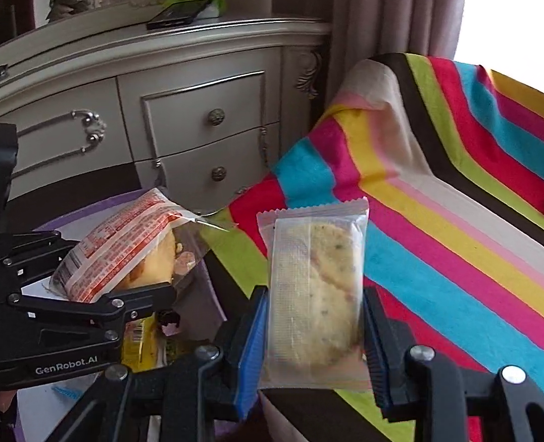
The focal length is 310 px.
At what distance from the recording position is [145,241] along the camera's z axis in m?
0.17

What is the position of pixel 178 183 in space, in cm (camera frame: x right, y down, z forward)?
(-16.4, -6.5, 52.7)

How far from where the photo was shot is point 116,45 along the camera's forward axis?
1.119ft

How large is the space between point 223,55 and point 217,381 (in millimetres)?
474

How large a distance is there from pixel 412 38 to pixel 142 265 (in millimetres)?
469

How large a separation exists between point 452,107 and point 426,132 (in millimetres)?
72

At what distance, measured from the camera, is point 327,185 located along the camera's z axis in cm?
37.6

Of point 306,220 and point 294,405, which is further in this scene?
point 294,405

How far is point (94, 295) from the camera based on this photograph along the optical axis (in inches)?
6.03

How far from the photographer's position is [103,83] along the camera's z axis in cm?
38.5

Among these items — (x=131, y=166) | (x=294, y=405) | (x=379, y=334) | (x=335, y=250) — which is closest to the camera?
(x=379, y=334)

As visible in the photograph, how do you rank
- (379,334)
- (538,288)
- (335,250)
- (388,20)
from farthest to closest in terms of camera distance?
(388,20), (538,288), (335,250), (379,334)

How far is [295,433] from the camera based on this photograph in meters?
0.19

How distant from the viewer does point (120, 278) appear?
163 millimetres

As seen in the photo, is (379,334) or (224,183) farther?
(224,183)

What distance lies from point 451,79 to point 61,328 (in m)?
0.56

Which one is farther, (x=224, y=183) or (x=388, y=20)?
(x=224, y=183)

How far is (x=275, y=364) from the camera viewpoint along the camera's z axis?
0.11 m

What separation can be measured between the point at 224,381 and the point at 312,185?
1.025 ft

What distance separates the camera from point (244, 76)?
0.48m

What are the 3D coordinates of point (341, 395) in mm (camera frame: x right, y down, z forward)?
(50, 138, 213)

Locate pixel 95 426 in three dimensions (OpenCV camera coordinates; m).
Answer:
(-0.046, 0.051, 0.056)

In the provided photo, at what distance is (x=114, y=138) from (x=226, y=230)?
0.860 feet
